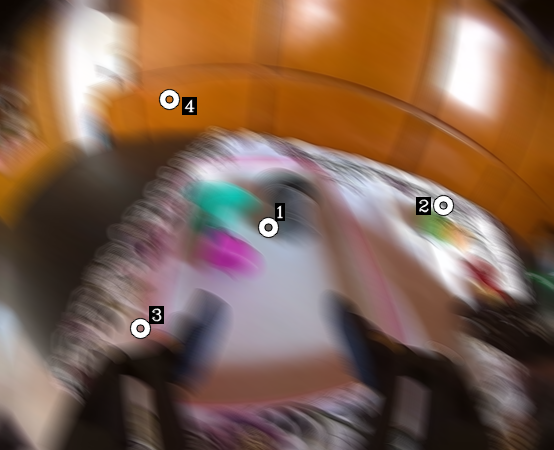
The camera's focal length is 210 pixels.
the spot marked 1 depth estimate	24.6 cm
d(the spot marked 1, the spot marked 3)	17.5 cm
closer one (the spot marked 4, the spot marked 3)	the spot marked 3
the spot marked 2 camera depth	36.4 cm
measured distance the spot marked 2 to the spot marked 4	71.4 cm
